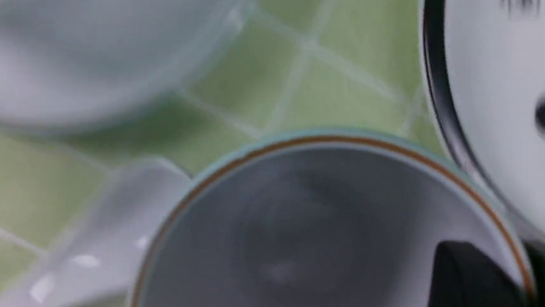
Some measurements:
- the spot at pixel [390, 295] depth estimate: 0.152 meters
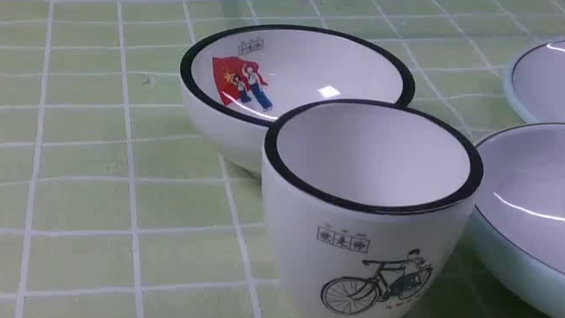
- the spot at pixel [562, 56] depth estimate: 0.514 meters
